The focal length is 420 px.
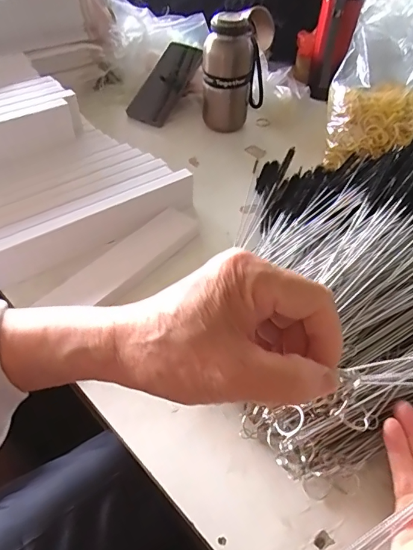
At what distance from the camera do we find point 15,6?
2.167ft

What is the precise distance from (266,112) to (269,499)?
0.591 metres

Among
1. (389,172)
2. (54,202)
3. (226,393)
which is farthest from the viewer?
(54,202)

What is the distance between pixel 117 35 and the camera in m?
0.769

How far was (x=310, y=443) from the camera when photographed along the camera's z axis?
1.109 feet

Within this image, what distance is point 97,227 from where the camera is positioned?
0.487 m

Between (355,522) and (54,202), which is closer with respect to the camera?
(355,522)

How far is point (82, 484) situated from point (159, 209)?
0.335m

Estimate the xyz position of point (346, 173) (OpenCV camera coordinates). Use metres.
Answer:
(0.171, -0.125, 0.509)

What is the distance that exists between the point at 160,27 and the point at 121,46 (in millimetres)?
83

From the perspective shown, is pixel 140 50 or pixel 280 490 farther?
pixel 140 50

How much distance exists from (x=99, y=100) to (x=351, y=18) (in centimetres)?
45.2

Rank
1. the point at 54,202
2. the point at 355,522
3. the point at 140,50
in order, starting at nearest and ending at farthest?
the point at 355,522 → the point at 54,202 → the point at 140,50

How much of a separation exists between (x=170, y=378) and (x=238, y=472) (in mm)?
186

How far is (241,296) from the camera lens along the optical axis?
20.4 centimetres

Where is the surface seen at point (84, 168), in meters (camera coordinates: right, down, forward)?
(-0.155, -0.136, 0.532)

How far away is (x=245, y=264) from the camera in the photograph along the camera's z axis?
20.9 cm

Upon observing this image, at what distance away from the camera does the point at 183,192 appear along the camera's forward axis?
535mm

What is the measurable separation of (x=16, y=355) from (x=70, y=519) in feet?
1.019

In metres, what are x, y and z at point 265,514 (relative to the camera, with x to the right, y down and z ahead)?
(0.046, 0.186, 0.324)

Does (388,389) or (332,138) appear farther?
(332,138)

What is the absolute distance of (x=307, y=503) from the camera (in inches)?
12.93

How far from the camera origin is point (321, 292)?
210mm
